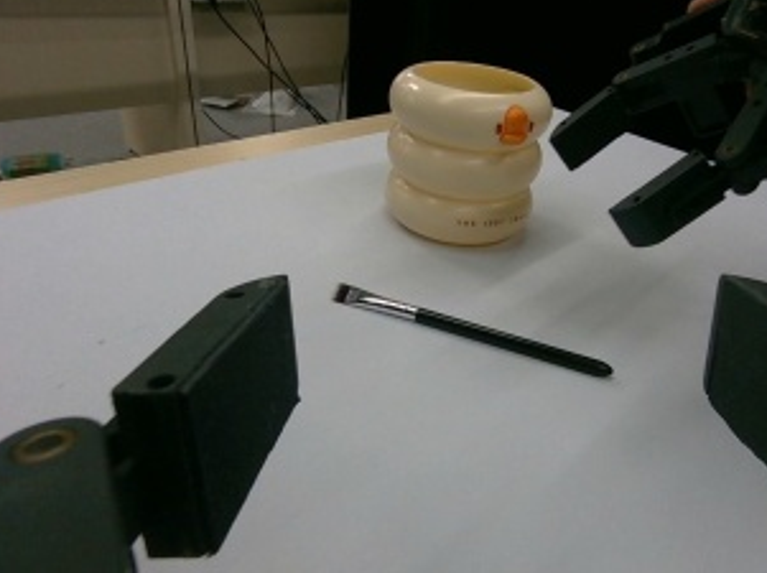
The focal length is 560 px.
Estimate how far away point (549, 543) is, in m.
0.195
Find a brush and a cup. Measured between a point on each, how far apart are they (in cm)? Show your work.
Brush: pixel (475, 332), depth ≈ 28.8 cm
Cup: pixel (472, 154), depth ≈ 33.2 cm
Difference across the image ≈ 10.2 cm
Depth difference = 33.2 − 28.8 = 4.4 cm
Total distance = √(difference across the image² + depth difference²) = √(10.2² + 4.4²) = 11.1 cm
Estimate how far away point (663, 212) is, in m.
0.217
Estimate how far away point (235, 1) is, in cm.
158.8
